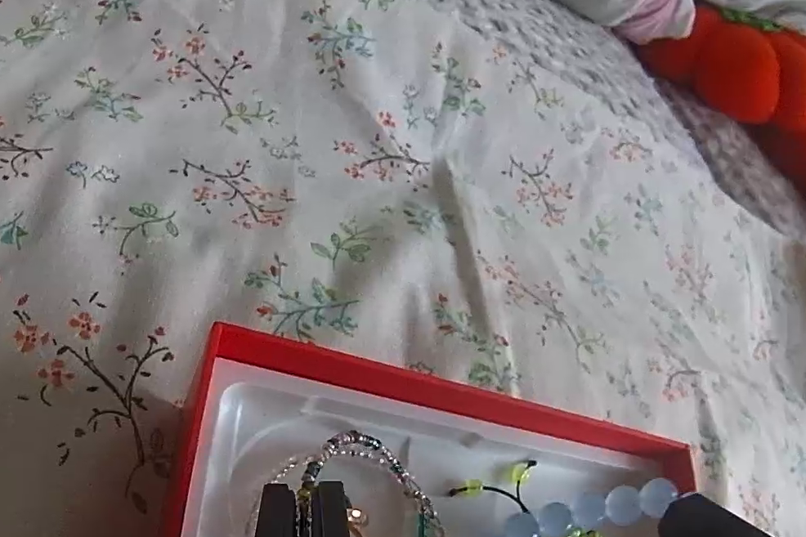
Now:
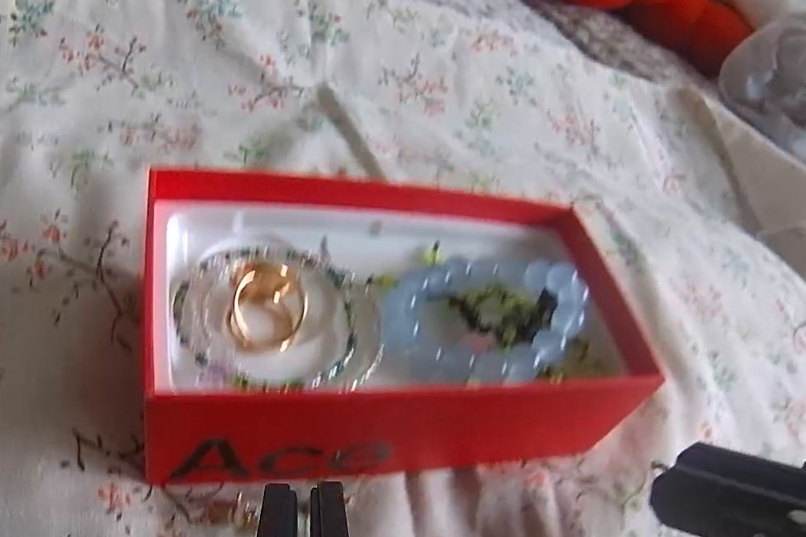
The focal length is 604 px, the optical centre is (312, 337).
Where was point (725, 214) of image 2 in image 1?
[804, 395]
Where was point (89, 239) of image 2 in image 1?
[124, 347]
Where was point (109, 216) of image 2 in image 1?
[156, 317]
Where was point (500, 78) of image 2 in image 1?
[630, 197]
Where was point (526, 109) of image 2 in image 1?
[645, 238]
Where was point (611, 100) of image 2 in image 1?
[731, 243]
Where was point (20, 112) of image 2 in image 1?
[82, 123]
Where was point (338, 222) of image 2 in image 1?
[427, 424]
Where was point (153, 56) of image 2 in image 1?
[257, 79]
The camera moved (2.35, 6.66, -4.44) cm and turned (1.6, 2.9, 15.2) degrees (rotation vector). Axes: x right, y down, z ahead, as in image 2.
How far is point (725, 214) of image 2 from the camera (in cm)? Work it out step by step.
Same point in image 1: (804, 395)
Lens distortion: too large to triangulate
Depth by eye ≈ 47.5 cm
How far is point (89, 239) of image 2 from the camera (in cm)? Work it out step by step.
Same point in image 1: (124, 347)
Lens distortion: too large to triangulate
Depth by eye ≈ 23.8 cm
